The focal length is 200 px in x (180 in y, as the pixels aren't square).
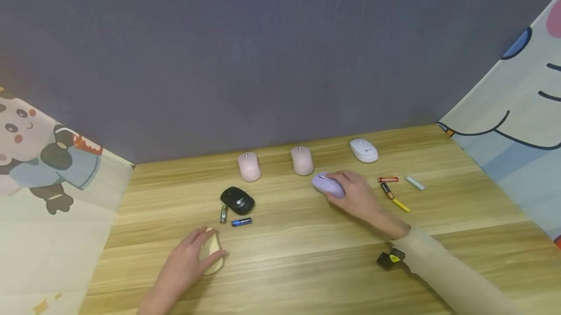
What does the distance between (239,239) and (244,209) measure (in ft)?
0.263

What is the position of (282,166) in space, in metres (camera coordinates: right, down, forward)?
(0.012, 0.028, 0.615)

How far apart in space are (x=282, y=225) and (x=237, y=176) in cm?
21.3

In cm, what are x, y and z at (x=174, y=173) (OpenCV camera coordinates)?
(-31.9, 5.4, 62.7)

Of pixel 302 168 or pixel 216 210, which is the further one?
pixel 302 168

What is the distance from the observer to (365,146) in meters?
0.602

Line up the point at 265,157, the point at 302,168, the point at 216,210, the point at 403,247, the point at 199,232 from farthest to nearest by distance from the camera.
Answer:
1. the point at 265,157
2. the point at 302,168
3. the point at 216,210
4. the point at 199,232
5. the point at 403,247

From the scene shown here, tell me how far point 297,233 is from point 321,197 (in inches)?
4.70

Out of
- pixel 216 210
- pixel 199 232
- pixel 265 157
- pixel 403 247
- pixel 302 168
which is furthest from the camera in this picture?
pixel 265 157

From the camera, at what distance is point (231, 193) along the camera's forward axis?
1.770 ft

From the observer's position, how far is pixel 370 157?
0.588 metres

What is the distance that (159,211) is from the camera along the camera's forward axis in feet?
1.748

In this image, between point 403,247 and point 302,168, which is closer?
point 403,247

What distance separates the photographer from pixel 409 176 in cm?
55.2

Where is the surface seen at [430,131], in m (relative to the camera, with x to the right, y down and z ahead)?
(0.499, -0.095, 0.672)

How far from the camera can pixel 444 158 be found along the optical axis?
1.942 feet

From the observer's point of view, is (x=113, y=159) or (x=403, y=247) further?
(x=113, y=159)

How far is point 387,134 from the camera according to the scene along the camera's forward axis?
678 millimetres

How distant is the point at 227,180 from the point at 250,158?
9.8cm

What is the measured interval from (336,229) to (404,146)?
1.235 ft

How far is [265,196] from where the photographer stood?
0.549m

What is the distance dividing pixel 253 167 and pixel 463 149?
2.066 feet

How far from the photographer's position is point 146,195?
567mm
